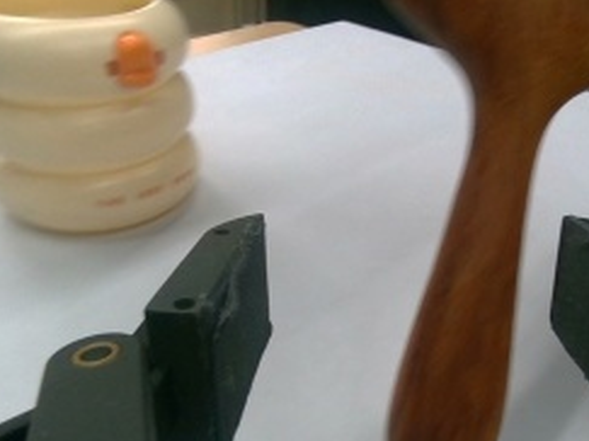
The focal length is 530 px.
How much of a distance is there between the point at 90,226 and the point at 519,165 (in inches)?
8.34

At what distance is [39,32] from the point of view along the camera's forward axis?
0.728ft

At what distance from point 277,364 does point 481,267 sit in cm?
11.2

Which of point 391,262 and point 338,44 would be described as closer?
point 391,262

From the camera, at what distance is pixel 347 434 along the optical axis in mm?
180

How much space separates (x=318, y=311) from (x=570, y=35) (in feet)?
0.503

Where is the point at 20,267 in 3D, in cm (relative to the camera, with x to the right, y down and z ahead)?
(-12.4, 2.2, 25.6)

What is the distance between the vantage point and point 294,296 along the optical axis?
9.39 inches

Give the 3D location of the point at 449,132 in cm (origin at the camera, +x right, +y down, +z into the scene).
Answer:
(11.6, -6.6, 38.5)

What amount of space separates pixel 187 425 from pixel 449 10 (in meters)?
0.094

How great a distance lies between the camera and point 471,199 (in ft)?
0.387

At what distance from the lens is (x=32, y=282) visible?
9.73 inches

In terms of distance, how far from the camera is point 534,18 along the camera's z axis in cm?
10.8

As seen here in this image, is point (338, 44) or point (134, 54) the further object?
point (338, 44)

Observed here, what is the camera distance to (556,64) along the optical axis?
11.1 centimetres

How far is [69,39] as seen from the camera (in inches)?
8.74

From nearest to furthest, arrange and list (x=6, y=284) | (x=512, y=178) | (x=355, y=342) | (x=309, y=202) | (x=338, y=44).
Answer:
(x=512, y=178) → (x=355, y=342) → (x=6, y=284) → (x=309, y=202) → (x=338, y=44)

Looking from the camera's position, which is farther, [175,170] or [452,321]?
[175,170]

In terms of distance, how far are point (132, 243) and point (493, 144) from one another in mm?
201

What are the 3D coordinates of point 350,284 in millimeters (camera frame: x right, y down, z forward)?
(27, 30, 246)

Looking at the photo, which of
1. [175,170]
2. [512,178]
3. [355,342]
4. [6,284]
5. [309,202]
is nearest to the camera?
[512,178]

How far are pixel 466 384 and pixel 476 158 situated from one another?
2.07 inches

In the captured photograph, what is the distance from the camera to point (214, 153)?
1.160 feet
